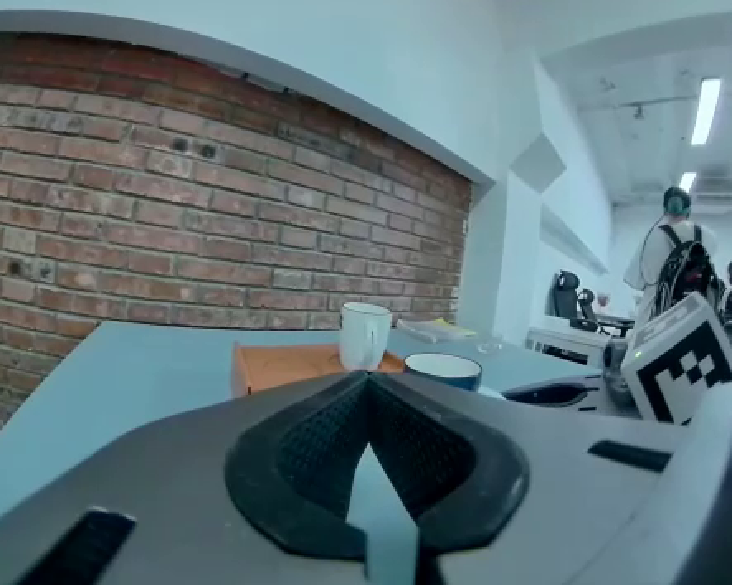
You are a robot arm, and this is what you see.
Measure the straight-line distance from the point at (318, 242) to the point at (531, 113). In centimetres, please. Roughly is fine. I'd say 103 centimetres.
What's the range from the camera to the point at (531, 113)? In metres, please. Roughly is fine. Around 0.78 metres.
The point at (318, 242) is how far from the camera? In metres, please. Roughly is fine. 0.70 metres or so.
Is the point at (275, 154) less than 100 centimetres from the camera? Yes
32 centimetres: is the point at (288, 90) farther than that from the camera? Yes
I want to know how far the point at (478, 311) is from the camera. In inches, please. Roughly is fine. That's 41 inches.
